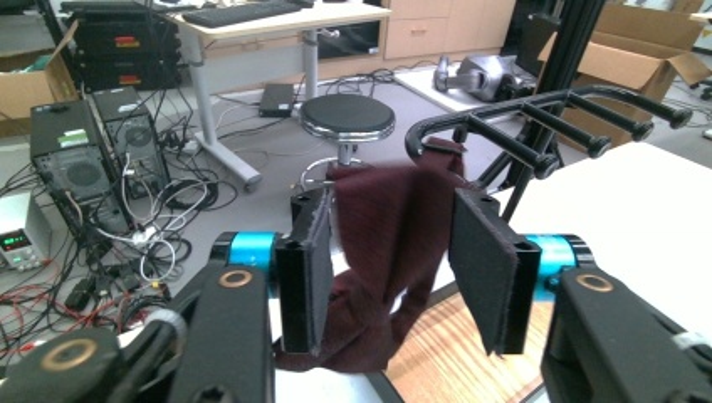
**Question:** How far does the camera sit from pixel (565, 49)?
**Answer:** Approximately 4.0 ft.

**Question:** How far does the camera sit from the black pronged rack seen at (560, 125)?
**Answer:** Approximately 0.6 ft.

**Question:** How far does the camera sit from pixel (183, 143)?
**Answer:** Approximately 5.7 ft.

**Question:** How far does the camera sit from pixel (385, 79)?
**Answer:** Approximately 8.7 ft.

